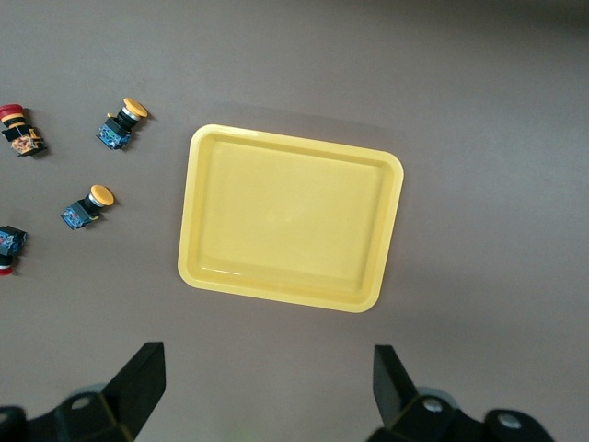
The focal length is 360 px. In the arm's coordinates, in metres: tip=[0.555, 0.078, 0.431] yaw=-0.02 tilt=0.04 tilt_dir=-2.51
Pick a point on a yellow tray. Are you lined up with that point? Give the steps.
Yellow tray: at (290, 217)
Spot straight below the gripper: (295, 221)
Error right in the image ≈ -0.009 m
Error up in the image ≈ 0.008 m
Image right, in the arm's axes = (cos(yaw), sin(yaw)) = (cos(-0.02), sin(-0.02)) = (1.000, -0.020)
Image up, in the arm's axes = (-sin(yaw), cos(yaw)) = (0.020, 1.000)
Move = error right × image right + error up × image up = -0.009 × (1.000, -0.020) + 0.008 × (0.020, 1.000) = (-0.009, 0.008) m
Target = tip + move = (0.555, 0.078) + (-0.009, 0.008) = (0.546, 0.086) m
Length of the move = √((-0.009)² + 0.008²) = 0.012 m
Lined up (within 0.02 m)? 0.012 < 0.02, so yes
